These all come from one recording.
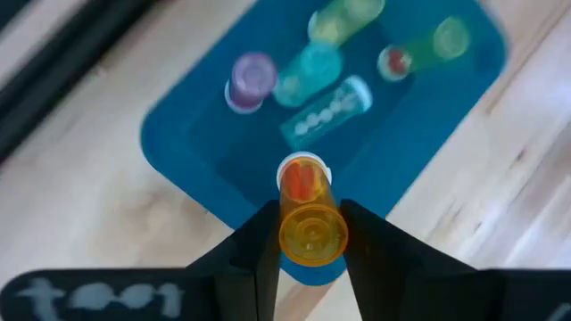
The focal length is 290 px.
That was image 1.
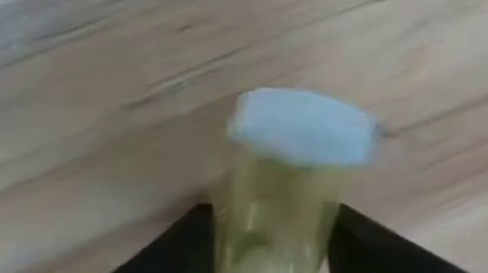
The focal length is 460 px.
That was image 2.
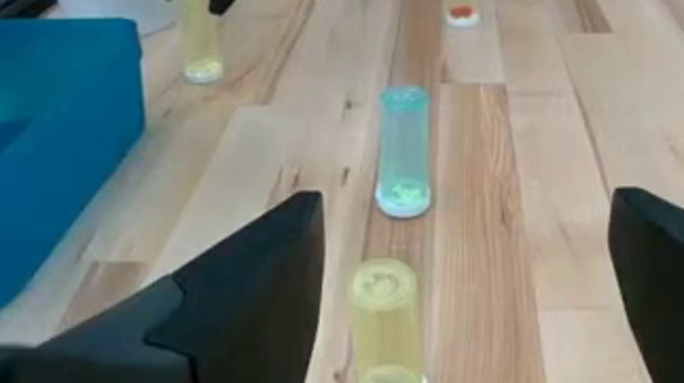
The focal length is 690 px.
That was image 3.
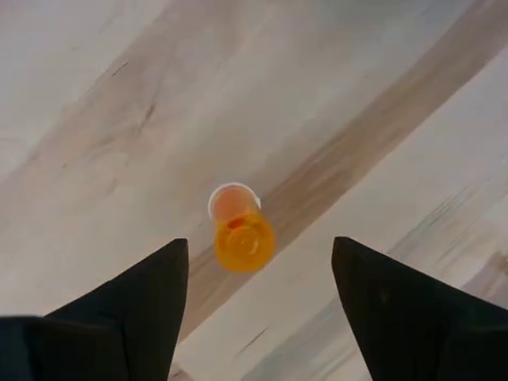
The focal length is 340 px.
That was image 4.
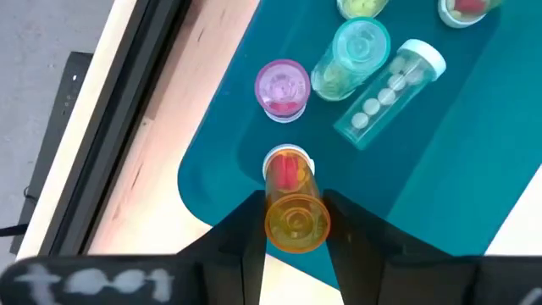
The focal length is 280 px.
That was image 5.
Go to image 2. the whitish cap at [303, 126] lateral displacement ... right 0.4 cm
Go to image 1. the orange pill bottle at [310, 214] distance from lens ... 8.8 cm
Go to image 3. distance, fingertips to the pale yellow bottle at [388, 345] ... 13.2 cm
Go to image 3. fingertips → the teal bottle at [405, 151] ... 22.8 cm
